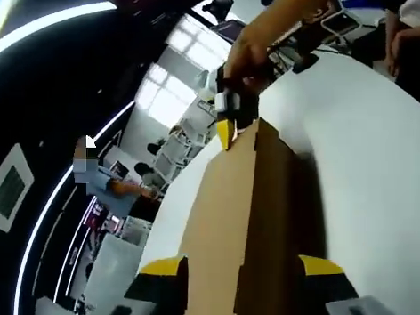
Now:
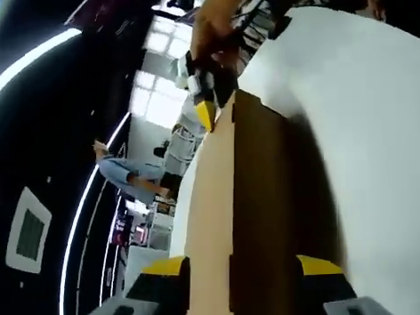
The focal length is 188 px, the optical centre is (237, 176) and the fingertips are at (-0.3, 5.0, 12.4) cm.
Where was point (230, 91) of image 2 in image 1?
[251, 116]
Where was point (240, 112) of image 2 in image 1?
[262, 142]
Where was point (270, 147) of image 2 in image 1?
[279, 177]
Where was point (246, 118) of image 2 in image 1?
[265, 149]
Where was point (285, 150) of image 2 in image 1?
[290, 182]
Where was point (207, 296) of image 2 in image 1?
[210, 298]
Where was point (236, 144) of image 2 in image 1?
[256, 171]
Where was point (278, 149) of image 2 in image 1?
[285, 180]
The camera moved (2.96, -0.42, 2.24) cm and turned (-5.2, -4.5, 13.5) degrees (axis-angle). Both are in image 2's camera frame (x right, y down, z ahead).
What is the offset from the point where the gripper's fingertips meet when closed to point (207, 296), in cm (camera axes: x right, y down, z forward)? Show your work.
Same point in image 1: (210, 298)
Lens distortion: too large to triangulate
Estimated depth ~ 13.9 cm
Right of the camera ~ -2.6 cm
Down from the camera ~ 10.6 cm
From the fingertips = (right, down, depth) - fingertips = (-2.6, 10.6, 13.9) - (-0.3, 5.0, 12.4) = (-2.3, 5.6, 1.5) cm
Would the fingertips close on that exact spot? no
